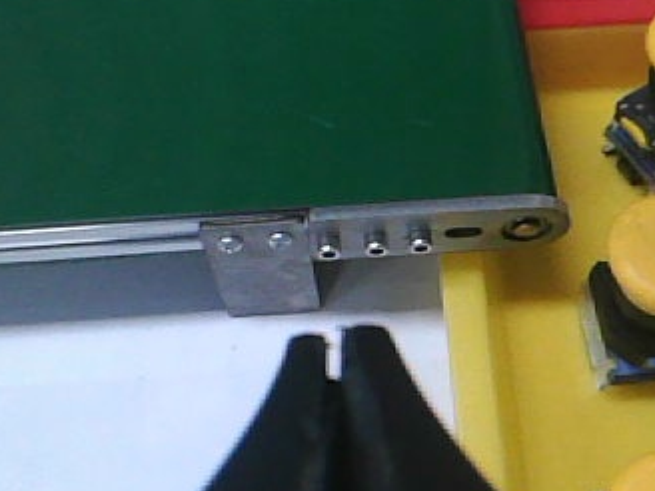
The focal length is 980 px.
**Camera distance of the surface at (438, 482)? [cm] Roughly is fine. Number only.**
8

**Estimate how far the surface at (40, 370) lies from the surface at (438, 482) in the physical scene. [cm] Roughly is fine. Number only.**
30

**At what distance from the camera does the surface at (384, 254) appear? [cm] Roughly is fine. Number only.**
31

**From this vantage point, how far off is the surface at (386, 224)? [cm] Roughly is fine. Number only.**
30

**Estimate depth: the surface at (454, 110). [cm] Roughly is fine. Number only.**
31

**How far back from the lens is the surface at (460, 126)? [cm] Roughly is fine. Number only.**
31

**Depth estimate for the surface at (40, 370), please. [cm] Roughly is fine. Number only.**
36

